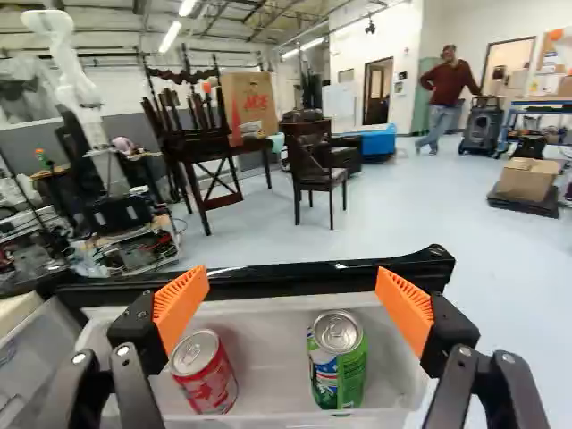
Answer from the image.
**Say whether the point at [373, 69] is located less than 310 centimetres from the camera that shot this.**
no

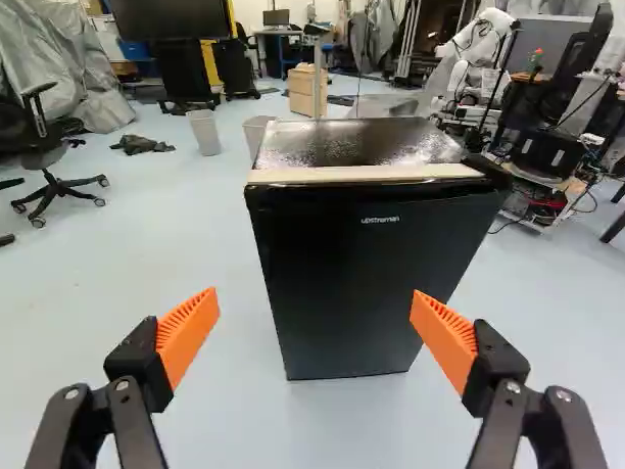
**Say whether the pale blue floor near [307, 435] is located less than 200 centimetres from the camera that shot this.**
yes

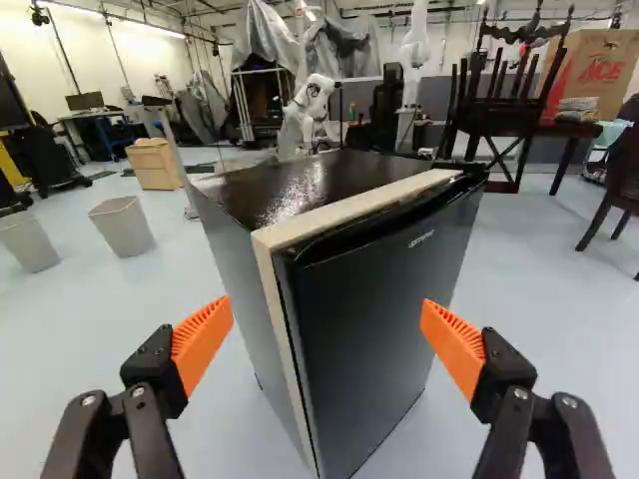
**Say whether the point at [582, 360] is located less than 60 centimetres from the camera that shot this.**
no

